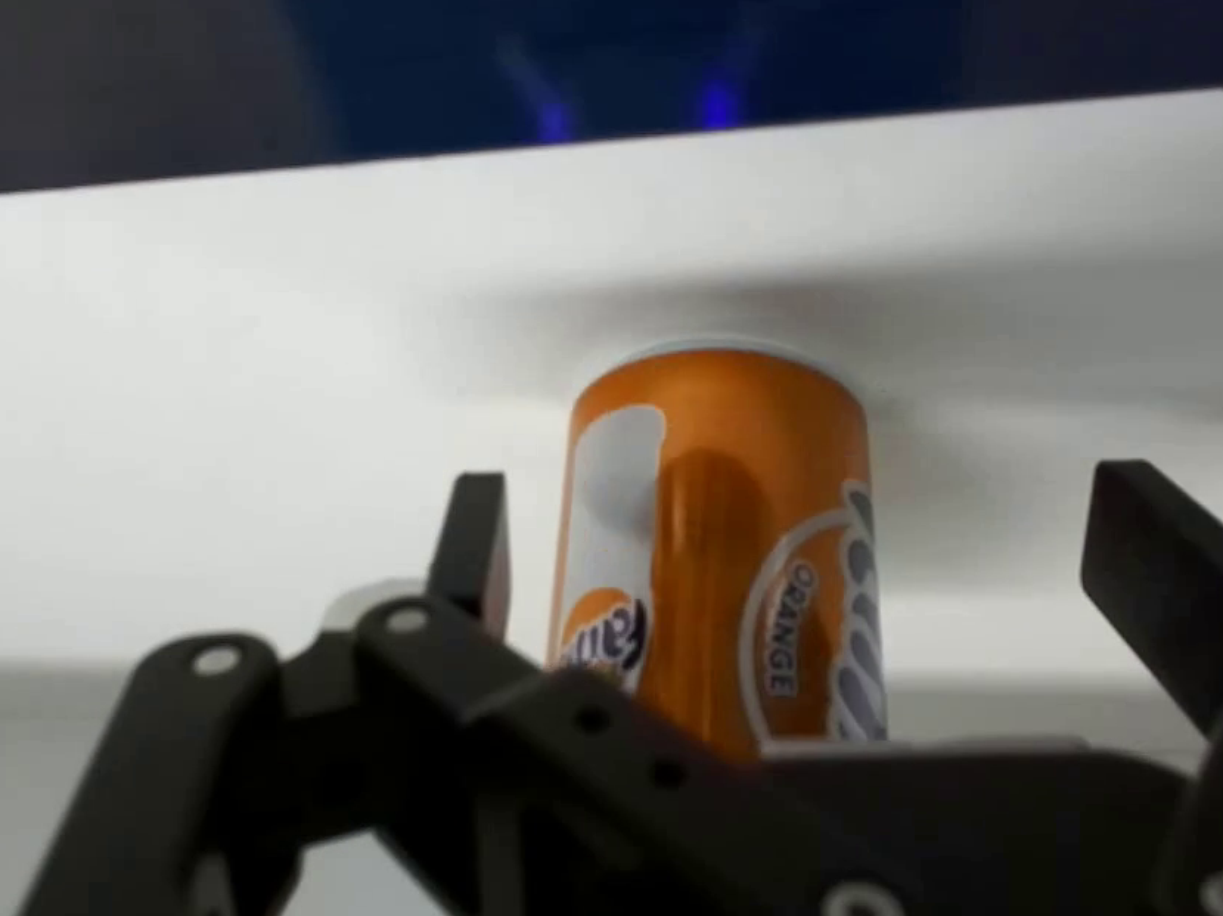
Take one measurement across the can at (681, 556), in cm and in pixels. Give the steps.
Actual size ≈ 5.4 cm
Endpoints: (557, 563), (874, 546)
Size in the image = √((874 - 557)² + (563 - 546)²) = 317 px
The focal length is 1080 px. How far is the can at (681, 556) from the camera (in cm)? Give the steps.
Depth = focal length · actual size / size in the image = 1080 · 5.4 / 317 = 18.4 cm
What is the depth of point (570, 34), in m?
0.169
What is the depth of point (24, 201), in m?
0.175
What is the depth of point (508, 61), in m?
0.169
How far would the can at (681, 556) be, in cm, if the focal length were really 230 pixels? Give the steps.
Depth = focal length · actual size / size in the image = 230 · 5.4 / 317 = 3.9 cm
